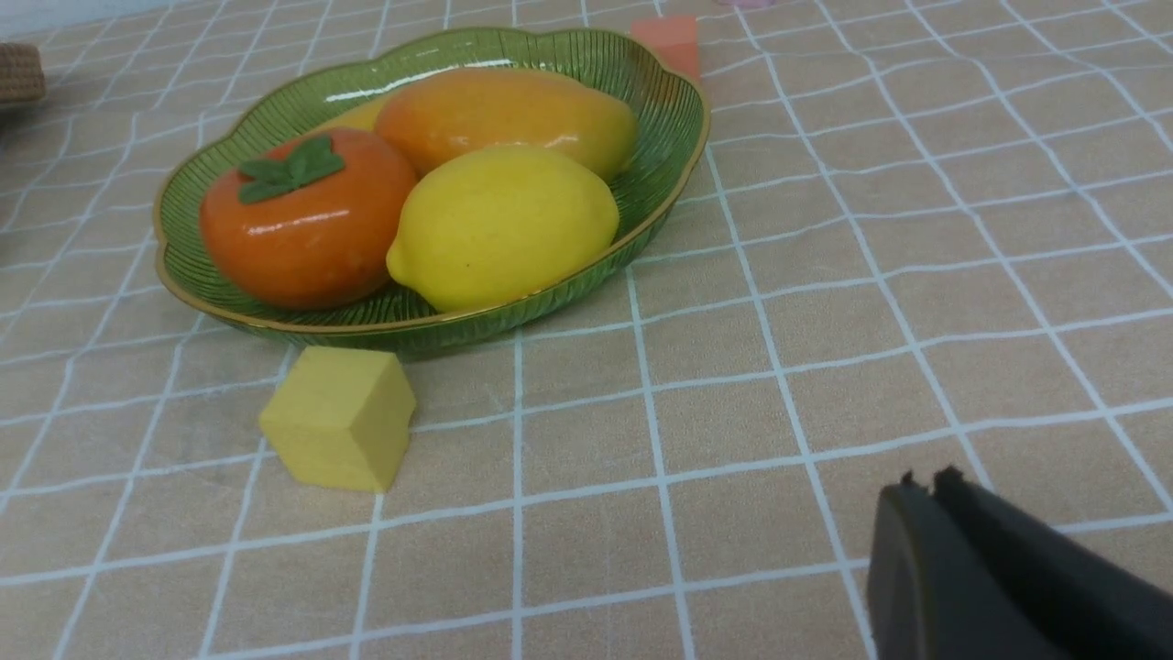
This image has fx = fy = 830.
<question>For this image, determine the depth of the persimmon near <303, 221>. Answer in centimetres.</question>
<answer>roughly 30.9 centimetres</answer>
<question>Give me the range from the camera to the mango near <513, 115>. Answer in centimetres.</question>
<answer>roughly 34.2 centimetres</answer>
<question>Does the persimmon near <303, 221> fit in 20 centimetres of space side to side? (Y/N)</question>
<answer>Y</answer>
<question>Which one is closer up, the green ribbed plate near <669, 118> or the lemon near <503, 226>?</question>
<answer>the lemon</answer>
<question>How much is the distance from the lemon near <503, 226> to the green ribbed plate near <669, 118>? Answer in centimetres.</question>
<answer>roughly 13.0 centimetres</answer>
